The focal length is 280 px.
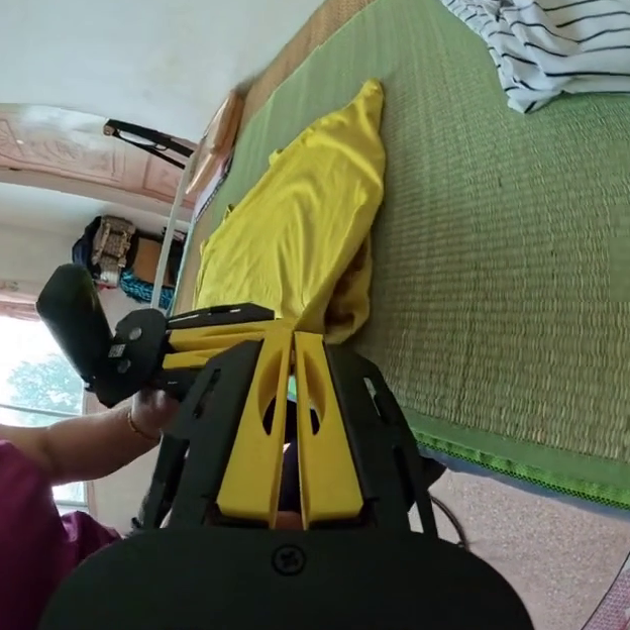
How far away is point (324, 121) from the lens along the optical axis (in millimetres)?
372

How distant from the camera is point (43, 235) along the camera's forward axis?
1.98 metres

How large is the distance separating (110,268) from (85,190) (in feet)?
2.18

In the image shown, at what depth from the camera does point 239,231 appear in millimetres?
577

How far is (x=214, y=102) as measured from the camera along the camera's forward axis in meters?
0.95

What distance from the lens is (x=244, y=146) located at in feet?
2.48

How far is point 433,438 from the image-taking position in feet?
0.59

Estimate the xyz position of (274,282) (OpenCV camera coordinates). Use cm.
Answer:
(-6.0, -4.9, 41.4)

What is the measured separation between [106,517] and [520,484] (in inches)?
157.13

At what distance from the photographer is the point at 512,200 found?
0.17 meters

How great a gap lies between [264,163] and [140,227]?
2155 millimetres

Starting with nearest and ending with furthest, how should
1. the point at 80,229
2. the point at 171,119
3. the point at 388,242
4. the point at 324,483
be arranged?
1. the point at 324,483
2. the point at 388,242
3. the point at 171,119
4. the point at 80,229

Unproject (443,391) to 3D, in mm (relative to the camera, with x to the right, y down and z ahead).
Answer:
(91, 52, 184)

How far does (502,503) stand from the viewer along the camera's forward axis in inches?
21.21

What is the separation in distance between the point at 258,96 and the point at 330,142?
669 mm

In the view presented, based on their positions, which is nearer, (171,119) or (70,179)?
(171,119)

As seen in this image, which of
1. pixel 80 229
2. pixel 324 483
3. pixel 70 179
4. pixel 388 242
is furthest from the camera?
pixel 80 229

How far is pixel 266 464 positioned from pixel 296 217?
37.6 centimetres

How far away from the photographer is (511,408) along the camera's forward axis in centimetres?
14.5

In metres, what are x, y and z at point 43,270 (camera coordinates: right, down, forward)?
(-2.677, -0.526, 2.006)

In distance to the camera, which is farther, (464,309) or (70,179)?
(70,179)

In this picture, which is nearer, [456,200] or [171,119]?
[456,200]

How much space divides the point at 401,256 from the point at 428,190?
6.8 cm
